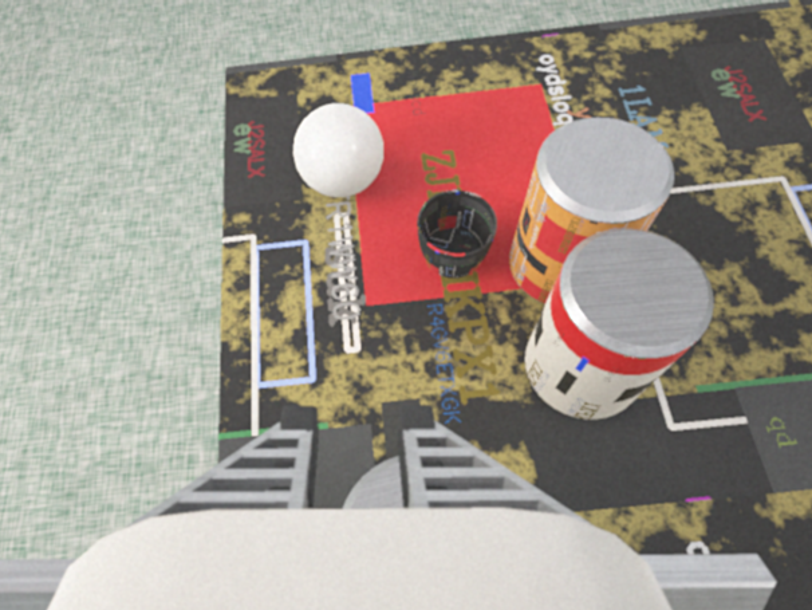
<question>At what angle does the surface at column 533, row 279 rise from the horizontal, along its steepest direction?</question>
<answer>90 degrees.</answer>
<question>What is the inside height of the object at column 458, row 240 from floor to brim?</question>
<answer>1.5 inches.</answer>
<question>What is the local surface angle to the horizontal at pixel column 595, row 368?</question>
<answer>90 degrees.</answer>
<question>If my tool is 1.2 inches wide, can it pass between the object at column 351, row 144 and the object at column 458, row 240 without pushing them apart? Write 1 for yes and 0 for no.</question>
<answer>1</answer>
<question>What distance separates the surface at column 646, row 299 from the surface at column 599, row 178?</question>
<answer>3.0 inches.</answer>
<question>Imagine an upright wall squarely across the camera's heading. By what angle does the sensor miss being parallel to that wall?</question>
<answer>63 degrees.</answer>
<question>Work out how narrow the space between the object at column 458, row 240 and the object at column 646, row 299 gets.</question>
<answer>2.2 inches.</answer>
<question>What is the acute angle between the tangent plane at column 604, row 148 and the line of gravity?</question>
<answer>90 degrees.</answer>
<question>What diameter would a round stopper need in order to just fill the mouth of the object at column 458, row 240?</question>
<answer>2.0 inches.</answer>
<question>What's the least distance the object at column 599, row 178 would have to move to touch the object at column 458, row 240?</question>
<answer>0.5 inches.</answer>
